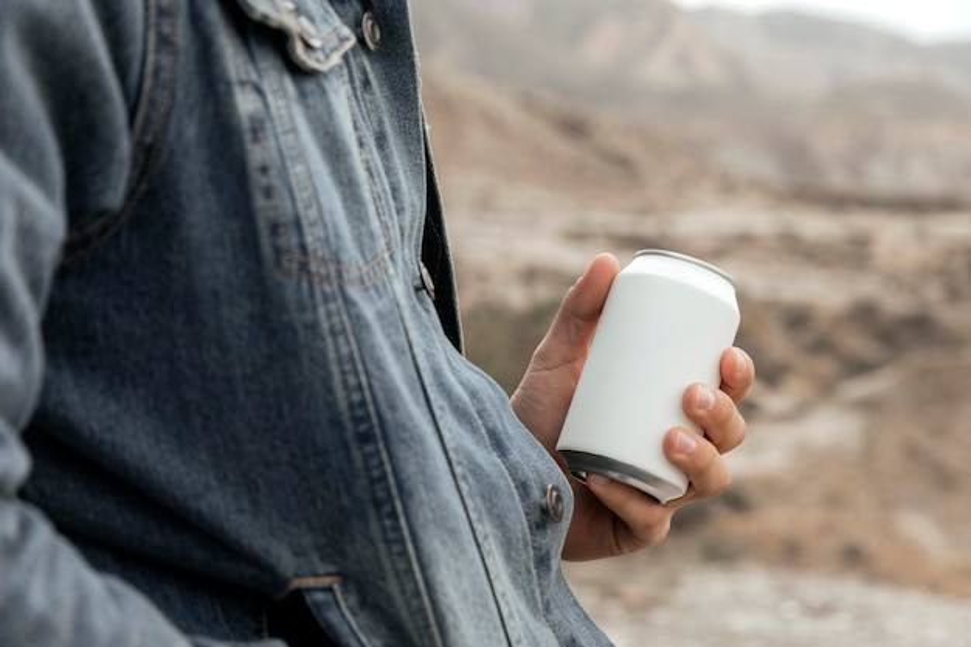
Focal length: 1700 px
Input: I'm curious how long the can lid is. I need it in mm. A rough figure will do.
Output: 53 millimeters
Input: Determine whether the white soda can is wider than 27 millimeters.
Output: yes
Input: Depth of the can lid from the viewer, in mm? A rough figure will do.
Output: 894 millimeters
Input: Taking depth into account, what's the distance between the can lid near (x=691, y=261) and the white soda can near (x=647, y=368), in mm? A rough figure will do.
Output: 65 millimeters
